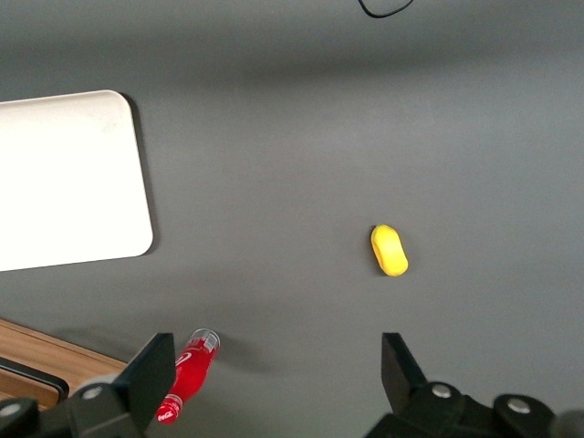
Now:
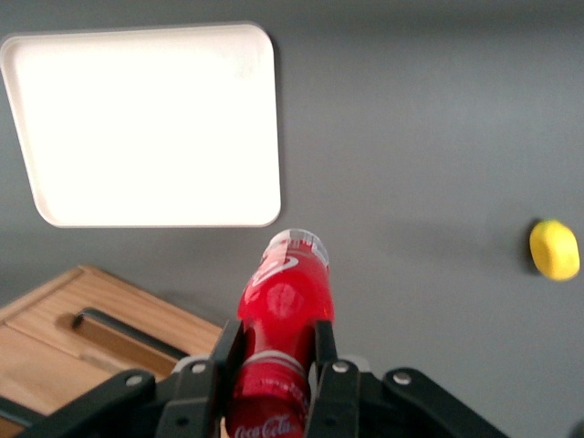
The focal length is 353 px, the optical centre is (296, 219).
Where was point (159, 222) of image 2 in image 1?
[47, 263]
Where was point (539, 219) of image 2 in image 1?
[376, 225]
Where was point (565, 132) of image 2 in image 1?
[378, 152]
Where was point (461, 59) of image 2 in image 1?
[283, 103]
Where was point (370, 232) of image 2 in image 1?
[236, 252]
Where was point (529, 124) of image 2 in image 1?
[349, 148]
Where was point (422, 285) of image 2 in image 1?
[291, 295]
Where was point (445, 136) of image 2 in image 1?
[283, 164]
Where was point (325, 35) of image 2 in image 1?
[171, 93]
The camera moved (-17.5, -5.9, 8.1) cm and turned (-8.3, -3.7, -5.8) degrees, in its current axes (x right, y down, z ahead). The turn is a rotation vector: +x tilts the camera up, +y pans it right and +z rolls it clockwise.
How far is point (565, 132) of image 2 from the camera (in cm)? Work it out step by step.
Same point in image 1: (378, 152)
Lens distortion: small
Corrected for the turn = (378, 152) rotated by (8.3, 3.7, 5.8) degrees = (416, 106)
Shift in x = 416 − 565 = -149 px
Pixels from centre = 416 − 296 = 120 px
Depth = (focal length × move right − pixels from centre × move ahead) / shift = (353 × (-17.5) − 120 × 8.1) / (-149) = (-6177.5 − 972) / (-149) = -7149.5 / (-149) = 48.0 cm
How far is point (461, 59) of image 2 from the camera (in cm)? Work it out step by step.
Same point in image 1: (283, 103)
Lens distortion: small
Corrected for the turn = (283, 103) rotated by (8.3, 3.7, 5.8) degrees = (321, 43)
Shift in x = 321 − 461 = -140 px
Pixels from centre = 321 − 296 = 25 px
Depth = (focal length × move right − pixels from centre × move ahead) / shift = (353 × (-17.5) − 25 × 8.1) / (-140) = (-6177.5 − 202.5) / (-140) = -6380 / (-140) = 45.6 cm
